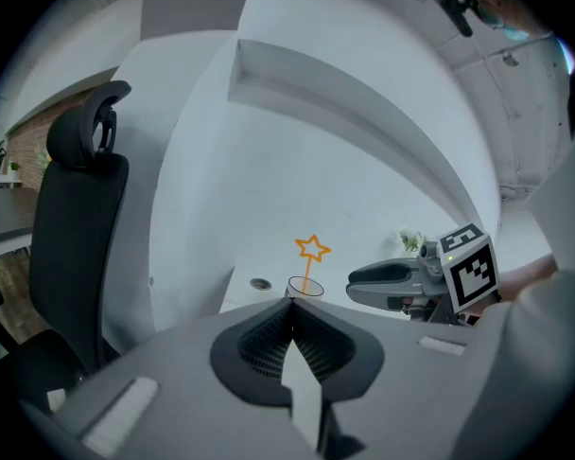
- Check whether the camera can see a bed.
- no
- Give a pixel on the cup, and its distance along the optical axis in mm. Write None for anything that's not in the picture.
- (304, 288), 291 millimeters
